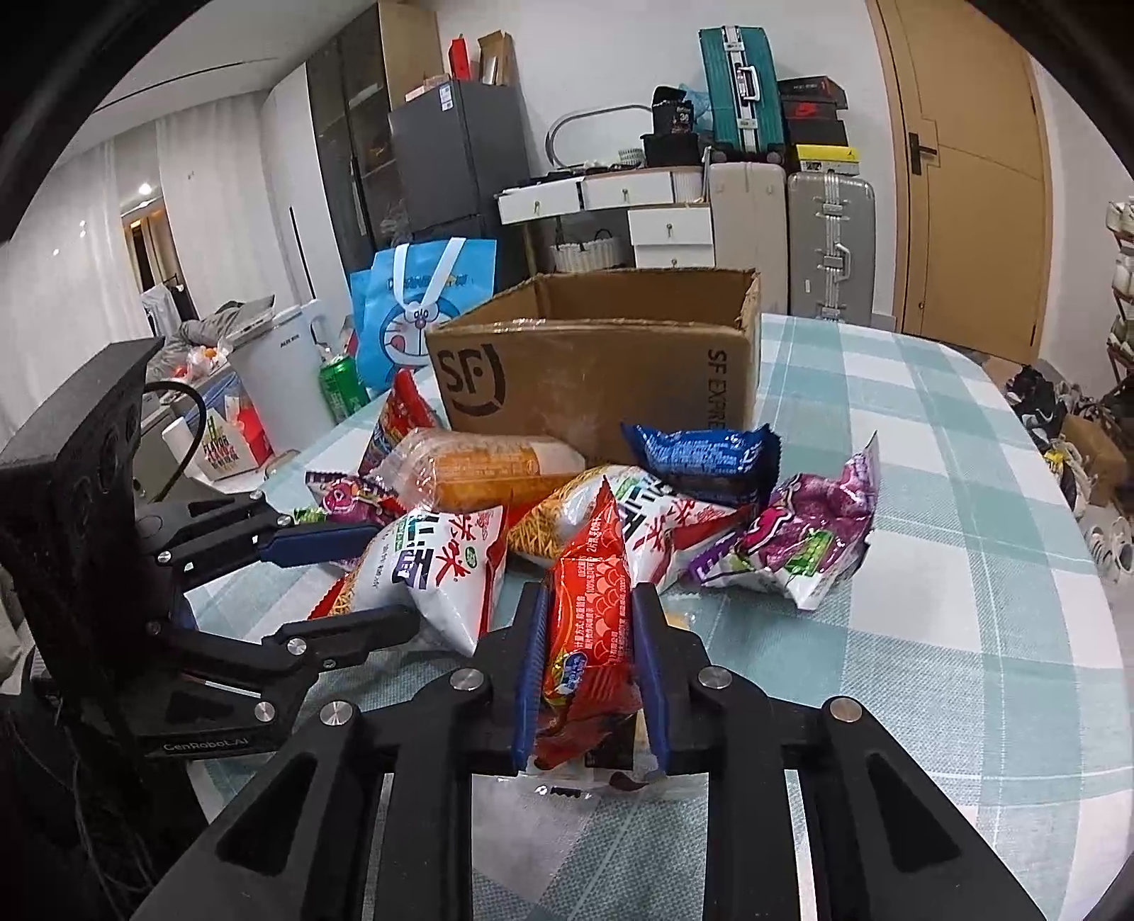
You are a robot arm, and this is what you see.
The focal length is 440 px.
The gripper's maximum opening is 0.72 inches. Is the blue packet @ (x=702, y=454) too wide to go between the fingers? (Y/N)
Y
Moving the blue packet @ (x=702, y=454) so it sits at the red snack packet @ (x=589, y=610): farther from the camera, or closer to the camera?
closer
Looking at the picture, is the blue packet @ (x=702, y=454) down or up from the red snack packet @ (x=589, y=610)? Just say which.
up
